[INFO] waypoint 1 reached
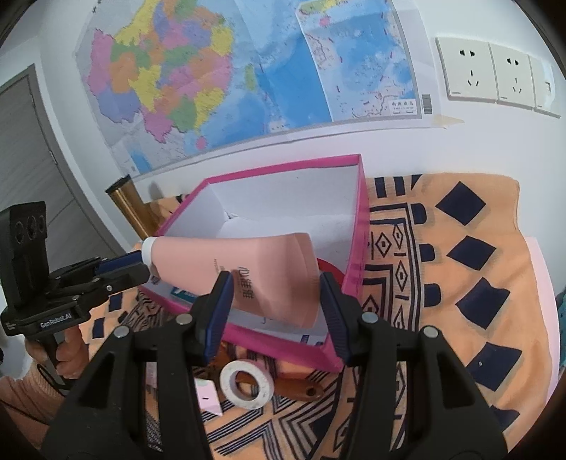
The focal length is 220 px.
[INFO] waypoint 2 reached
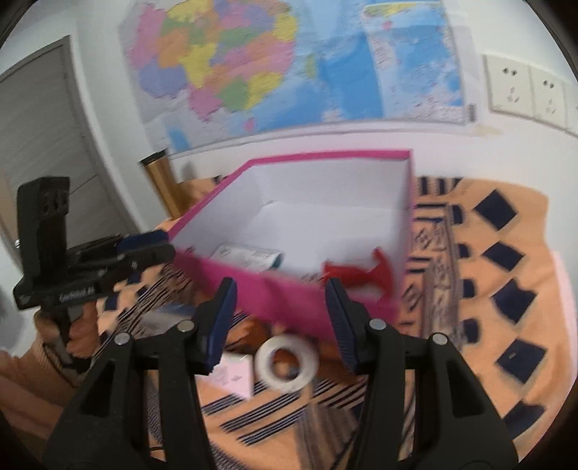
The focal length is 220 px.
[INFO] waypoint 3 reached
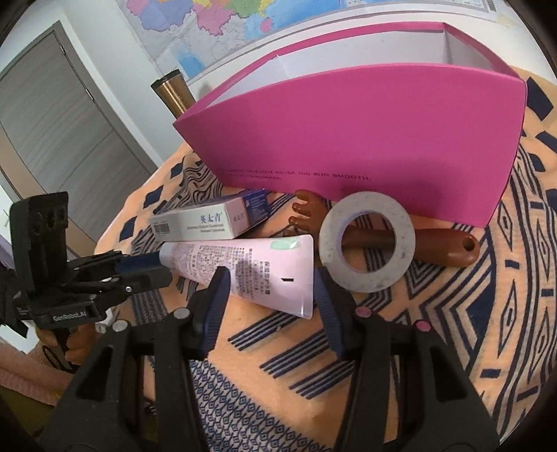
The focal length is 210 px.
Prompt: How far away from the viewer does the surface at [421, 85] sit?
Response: ~6.2 centimeters

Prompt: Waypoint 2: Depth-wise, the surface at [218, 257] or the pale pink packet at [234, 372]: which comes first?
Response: The pale pink packet at [234, 372]

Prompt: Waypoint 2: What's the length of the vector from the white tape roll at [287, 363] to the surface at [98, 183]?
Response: ~152.2 centimeters

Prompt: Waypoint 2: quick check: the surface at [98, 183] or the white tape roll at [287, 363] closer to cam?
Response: The white tape roll at [287, 363]

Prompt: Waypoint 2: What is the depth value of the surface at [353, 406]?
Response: ~14.2 centimeters

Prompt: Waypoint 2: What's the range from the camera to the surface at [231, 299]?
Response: ~10.1 centimeters

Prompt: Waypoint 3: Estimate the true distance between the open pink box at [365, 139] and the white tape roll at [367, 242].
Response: ~6.2 centimeters

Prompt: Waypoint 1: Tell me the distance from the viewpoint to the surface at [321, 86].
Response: ~25.6 centimeters

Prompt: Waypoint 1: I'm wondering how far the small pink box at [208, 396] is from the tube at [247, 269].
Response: ~17.3 centimeters

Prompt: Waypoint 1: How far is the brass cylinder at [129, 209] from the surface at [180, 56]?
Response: ~40.5 centimeters

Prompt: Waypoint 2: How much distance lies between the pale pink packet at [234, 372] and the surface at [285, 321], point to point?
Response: ~7.6 centimeters

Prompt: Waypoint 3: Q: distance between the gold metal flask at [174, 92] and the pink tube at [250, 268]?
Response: ~49.5 centimeters

